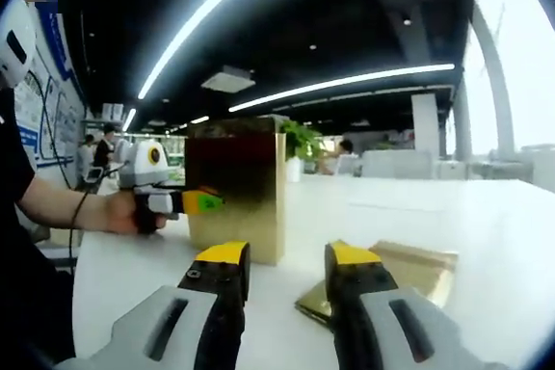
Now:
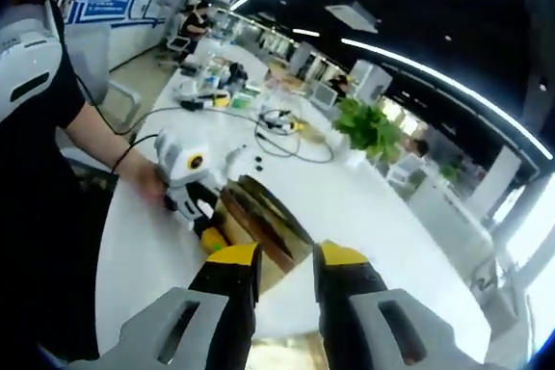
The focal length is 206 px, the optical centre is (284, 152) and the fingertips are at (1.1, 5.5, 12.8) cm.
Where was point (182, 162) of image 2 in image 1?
[142, 153]
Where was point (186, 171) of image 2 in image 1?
[148, 164]
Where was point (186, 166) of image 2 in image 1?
[147, 158]
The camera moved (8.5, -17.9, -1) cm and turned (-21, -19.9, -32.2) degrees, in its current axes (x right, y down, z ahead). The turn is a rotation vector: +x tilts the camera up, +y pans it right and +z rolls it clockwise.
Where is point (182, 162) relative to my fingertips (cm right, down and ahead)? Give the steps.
Match in image 1: (142, 153)
Lens distortion: too large to triangulate
Depth by eye ≈ 26.2 cm
Right of the camera ≈ -14.3 cm
Down from the camera ≈ 1.5 cm
Offset = (right, down, depth) - fingertips = (-14.3, 1.5, 26.2) - (1.1, 5.5, 12.8) = (-15.4, -4.0, 13.4) cm
Between the fingers? no
